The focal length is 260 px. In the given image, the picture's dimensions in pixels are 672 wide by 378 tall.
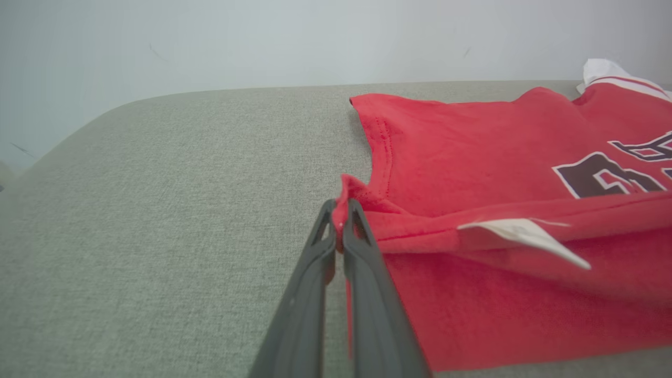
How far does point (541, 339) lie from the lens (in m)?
0.112

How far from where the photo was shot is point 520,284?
0.417 feet

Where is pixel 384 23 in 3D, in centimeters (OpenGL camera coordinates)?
(8.5, 31.5, -44.4)

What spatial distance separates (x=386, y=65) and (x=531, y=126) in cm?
33.8

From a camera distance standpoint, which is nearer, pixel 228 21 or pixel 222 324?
pixel 222 324

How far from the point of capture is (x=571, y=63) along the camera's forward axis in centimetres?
48.6

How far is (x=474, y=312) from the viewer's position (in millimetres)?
121

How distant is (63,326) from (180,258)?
6.4 cm

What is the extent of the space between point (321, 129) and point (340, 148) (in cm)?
3.8

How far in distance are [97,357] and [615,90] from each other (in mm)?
449

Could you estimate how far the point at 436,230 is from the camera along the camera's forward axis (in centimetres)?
11.6

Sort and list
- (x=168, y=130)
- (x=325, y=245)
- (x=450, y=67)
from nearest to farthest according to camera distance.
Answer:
1. (x=325, y=245)
2. (x=168, y=130)
3. (x=450, y=67)

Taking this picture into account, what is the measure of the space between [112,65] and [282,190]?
559 mm

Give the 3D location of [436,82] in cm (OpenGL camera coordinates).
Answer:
(12.8, 15.2, -32.6)

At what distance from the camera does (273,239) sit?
15.1 cm

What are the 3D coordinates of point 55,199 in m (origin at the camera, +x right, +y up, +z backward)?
(-0.229, 0.000, -0.193)

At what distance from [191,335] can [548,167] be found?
255 millimetres

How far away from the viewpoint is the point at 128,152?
23.2 cm

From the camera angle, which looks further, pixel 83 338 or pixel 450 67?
pixel 450 67

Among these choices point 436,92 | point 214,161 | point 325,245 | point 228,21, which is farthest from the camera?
point 228,21

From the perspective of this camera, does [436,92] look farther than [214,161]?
Yes

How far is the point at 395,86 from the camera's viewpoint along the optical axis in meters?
0.319

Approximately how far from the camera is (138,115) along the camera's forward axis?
30.3 cm
